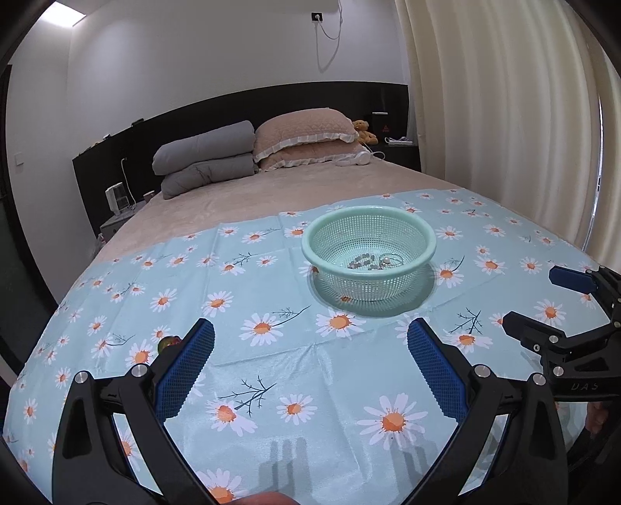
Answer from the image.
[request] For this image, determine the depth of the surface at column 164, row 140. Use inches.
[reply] about 55.2 inches
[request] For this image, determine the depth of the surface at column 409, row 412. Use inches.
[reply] about 7.2 inches
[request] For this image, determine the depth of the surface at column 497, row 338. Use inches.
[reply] about 9.0 inches
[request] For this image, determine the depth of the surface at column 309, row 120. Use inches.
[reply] about 51.8 inches
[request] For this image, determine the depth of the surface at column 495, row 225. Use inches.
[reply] about 18.3 inches
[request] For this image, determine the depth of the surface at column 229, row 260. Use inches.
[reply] about 18.4 inches
